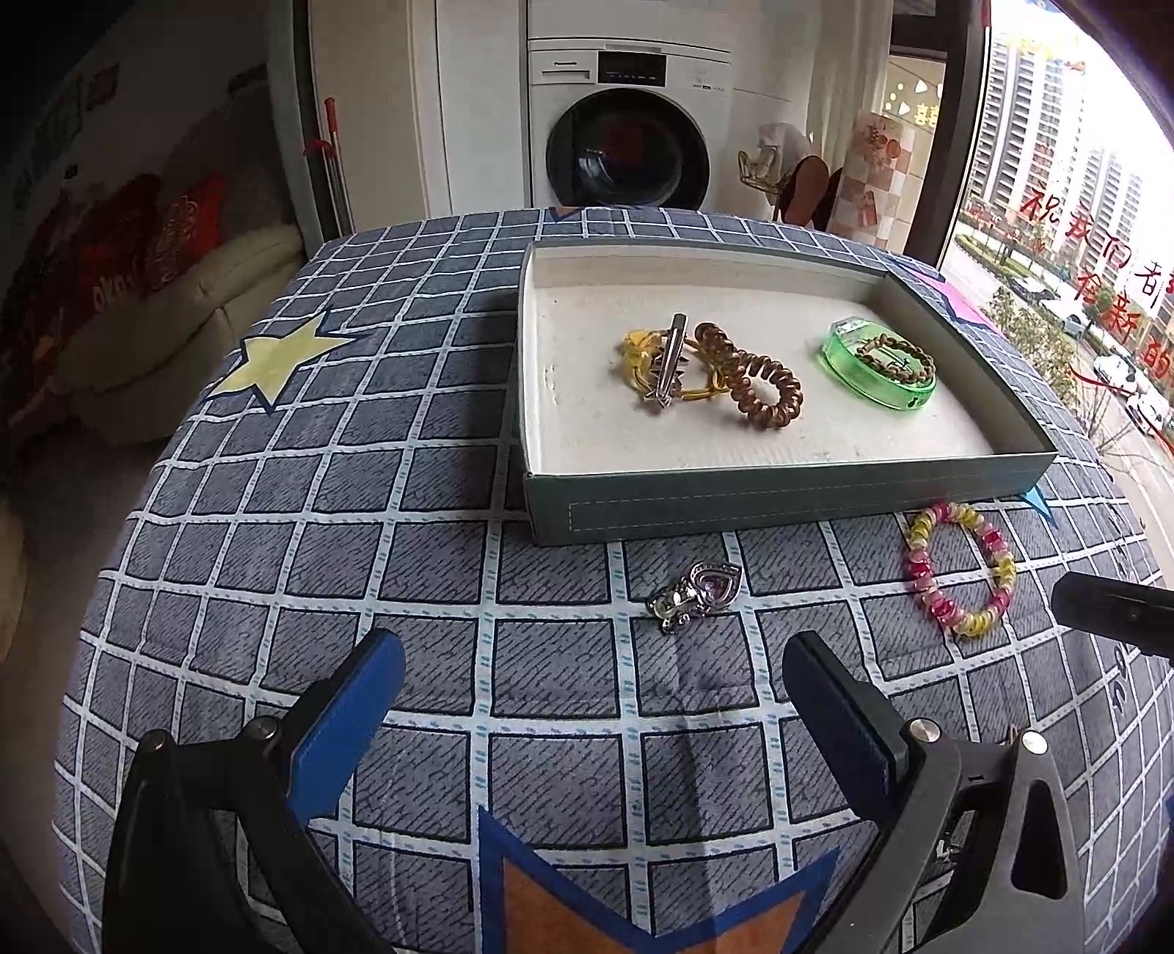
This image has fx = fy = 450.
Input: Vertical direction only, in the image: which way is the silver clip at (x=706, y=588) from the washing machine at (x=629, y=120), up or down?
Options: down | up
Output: down
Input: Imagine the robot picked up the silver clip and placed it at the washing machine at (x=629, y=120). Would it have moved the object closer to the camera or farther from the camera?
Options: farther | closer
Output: farther
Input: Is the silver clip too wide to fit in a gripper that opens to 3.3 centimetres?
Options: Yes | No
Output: No
